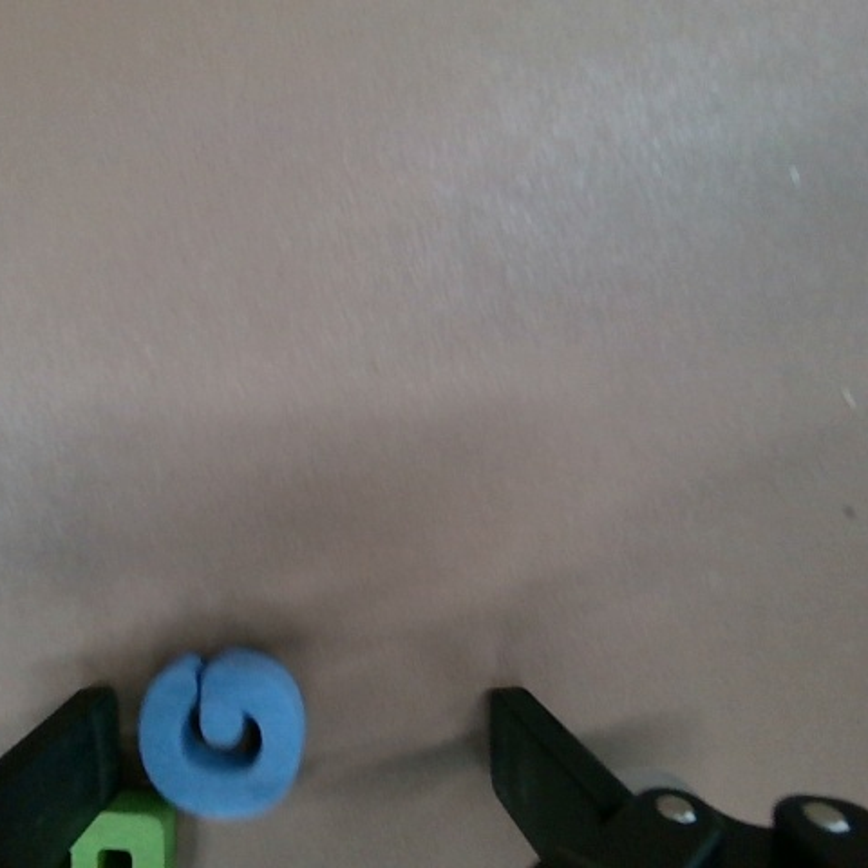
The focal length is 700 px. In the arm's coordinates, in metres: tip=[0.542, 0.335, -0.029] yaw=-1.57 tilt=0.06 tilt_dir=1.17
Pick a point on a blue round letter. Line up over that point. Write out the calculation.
Blue round letter: at (221, 735)
Where the gripper would land: (309, 691)
Gap right in the image ≈ -0.013 m
Gap up in the image ≈ 0.007 m (as if seen from straight overhead; perspective puts the point's pixel below the landing spot)
Image right, in the arm's axes = (cos(yaw), sin(yaw)) = (cos(-1.57), sin(-1.57)) = (0.001, -1.000)
Image up, in the arm's axes = (-sin(yaw), cos(yaw)) = (1.000, 0.001)
Move = gap right × image right + gap up × image up = -0.013 × (0.001, -1.000) + 0.007 × (1.000, 0.001) = (0.007, 0.013) m
Goal = tip + move = (0.542, 0.335) + (0.007, 0.013) = (0.549, 0.348) m
Distance to move = √(0.007² + 0.013²) = 0.015 m
Lined up before the move (within 0.02 m)? 0.015 < 0.02, so yes
